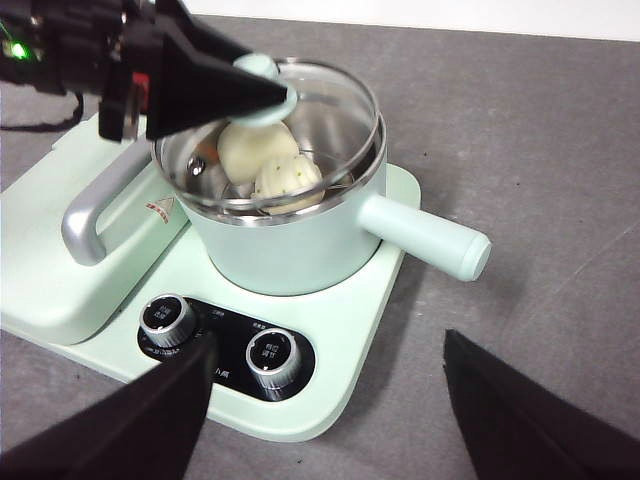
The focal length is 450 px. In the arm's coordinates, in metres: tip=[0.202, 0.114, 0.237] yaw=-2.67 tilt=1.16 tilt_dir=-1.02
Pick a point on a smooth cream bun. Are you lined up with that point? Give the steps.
Smooth cream bun: pixel (245, 150)
Going straight down, the gripper lands: below the image
Gap right in the image: about -0.080 m
Gap up in the image: about 0.231 m
Image right, in the arm's axes = (cos(yaw), sin(yaw)) = (cos(-2.67), sin(-2.67)) = (-0.891, -0.454)
Image up, in the arm's axes = (-sin(yaw), cos(yaw)) = (0.454, -0.891)
Move = gap right * image right + gap up * image up = -0.080 * (-0.891, -0.454) + 0.231 * (0.454, -0.891) = (0.176, -0.170) m
Target = tip + move = (0.202, 0.114) + (0.176, -0.170) = (0.378, -0.056) m
Length of the move = sqrt(0.176^2 + (-0.170)^2) = 0.245 m
Lined up (within 0.02 m)? 0.245 >= 0.02, so no
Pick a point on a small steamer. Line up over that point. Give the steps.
Small steamer: pixel (291, 251)
Going straight down, the gripper lands: below the image
Gap right in the image: about -0.043 m
Gap up in the image: about 0.140 m
Image right, in the arm's axes = (cos(yaw), sin(yaw)) = (cos(-2.67), sin(-2.67)) = (-0.891, -0.454)
Image up, in the arm's axes = (-sin(yaw), cos(yaw)) = (0.454, -0.891)
Move = gap right * image right + gap up * image up = -0.043 * (-0.891, -0.454) + 0.140 * (0.454, -0.891) = (0.102, -0.105) m
Target = tip + move = (0.202, 0.114) + (0.102, -0.105) = (0.304, 0.009) m
Length of the move = sqrt(0.102^2 + (-0.105)^2) = 0.146 m
Lined up before the move (within 0.02 m)? 0.146 >= 0.02, so no
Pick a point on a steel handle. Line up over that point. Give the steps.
Steel handle: pixel (85, 225)
Going straight down, the gripper lands: below the image
Gap right in the image: about -0.187 m
Gap up in the image: about 0.166 m
Image right, in the arm's axes = (cos(yaw), sin(yaw)) = (cos(-2.67), sin(-2.67)) = (-0.891, -0.454)
Image up, in the arm's axes = (-sin(yaw), cos(yaw)) = (0.454, -0.891)
Move = gap right * image right + gap up * image up = -0.187 * (-0.891, -0.454) + 0.166 * (0.454, -0.891) = (0.242, -0.063) m
Target = tip + move = (0.202, 0.114) + (0.242, -0.063) = (0.444, 0.051) m
Length of the move = sqrt(0.242^2 + (-0.063)^2) = 0.250 m
Lined up before the move (within 0.02 m)? 0.250 >= 0.02, so no
